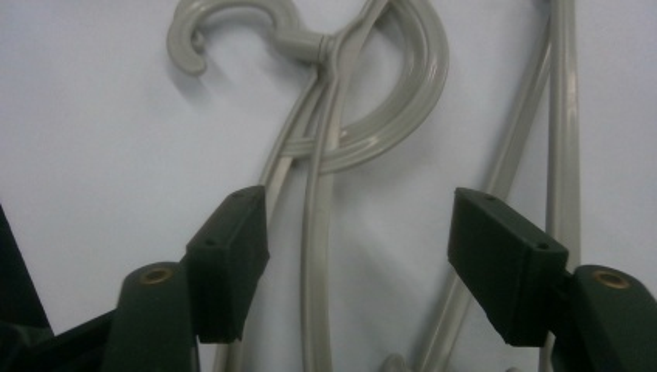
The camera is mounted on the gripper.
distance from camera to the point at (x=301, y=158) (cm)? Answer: roughly 15.1 cm
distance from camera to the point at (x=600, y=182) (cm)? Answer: roughly 15.7 cm
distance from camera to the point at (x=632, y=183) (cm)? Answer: roughly 15.7 cm
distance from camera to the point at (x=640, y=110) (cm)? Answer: roughly 17.4 cm
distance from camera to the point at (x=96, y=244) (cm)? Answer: roughly 13.5 cm
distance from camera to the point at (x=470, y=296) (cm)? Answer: roughly 12.9 cm
